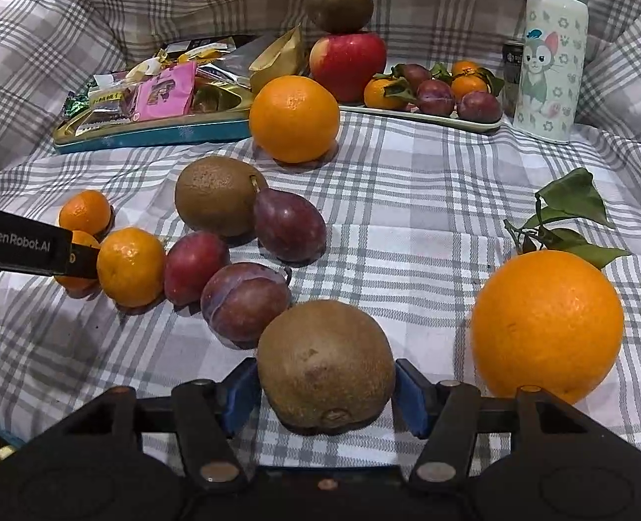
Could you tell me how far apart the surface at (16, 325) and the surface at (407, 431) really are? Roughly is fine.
10 in

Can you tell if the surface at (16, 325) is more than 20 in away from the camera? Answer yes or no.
No.

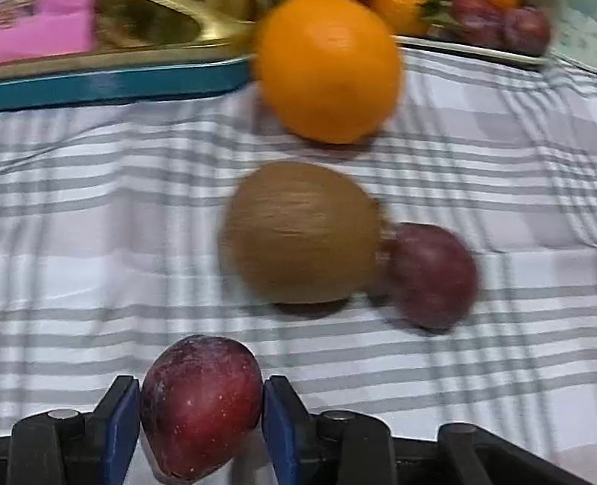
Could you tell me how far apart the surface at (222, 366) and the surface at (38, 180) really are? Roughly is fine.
6 in

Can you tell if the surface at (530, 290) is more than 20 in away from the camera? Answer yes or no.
No.

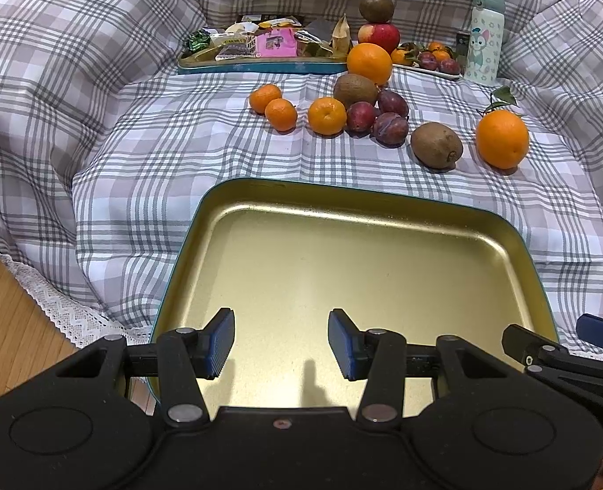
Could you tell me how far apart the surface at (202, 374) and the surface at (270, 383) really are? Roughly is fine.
5 in

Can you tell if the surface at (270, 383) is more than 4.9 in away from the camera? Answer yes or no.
Yes.

